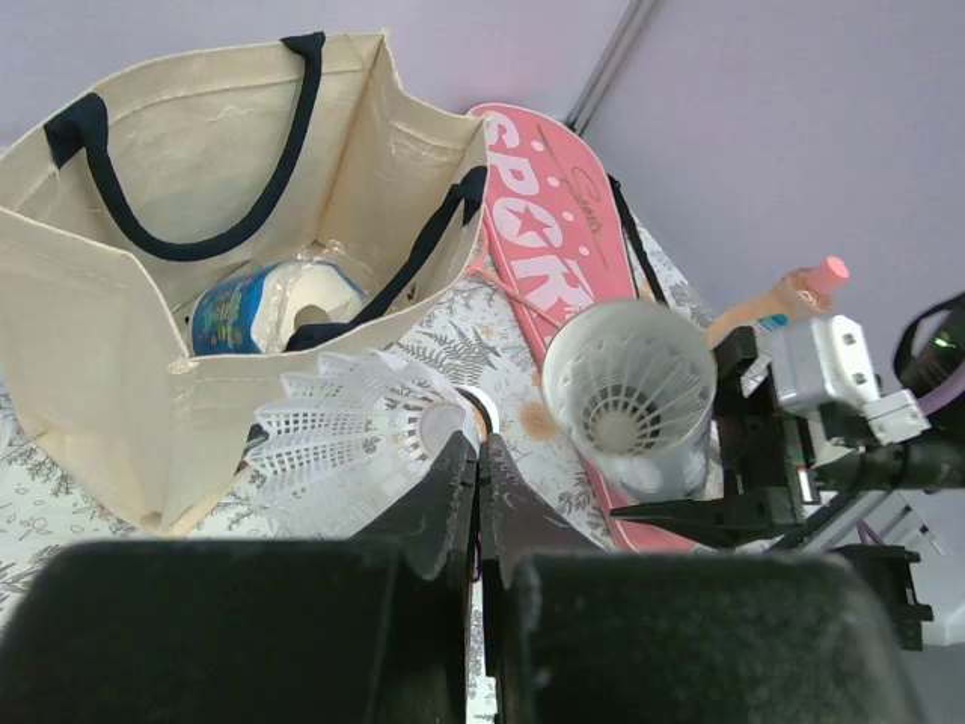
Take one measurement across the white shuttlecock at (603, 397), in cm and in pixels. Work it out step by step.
Physical size: about 6.4 cm
Edge pixels: (544, 391), (710, 408)
Apparent size = sqrt((710 - 544)^2 + (408 - 391)^2) = 167 px
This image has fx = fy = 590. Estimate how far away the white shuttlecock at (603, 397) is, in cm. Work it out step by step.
Depth = focal length * physical size / apparent size = 590 * 6.4 / 167 = 22.6 cm
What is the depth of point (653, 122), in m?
0.912
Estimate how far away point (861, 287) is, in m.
0.738
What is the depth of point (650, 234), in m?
0.956
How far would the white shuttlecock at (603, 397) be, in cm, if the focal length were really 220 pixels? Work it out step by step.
Depth = focal length * physical size / apparent size = 220 * 6.4 / 167 = 8.4 cm
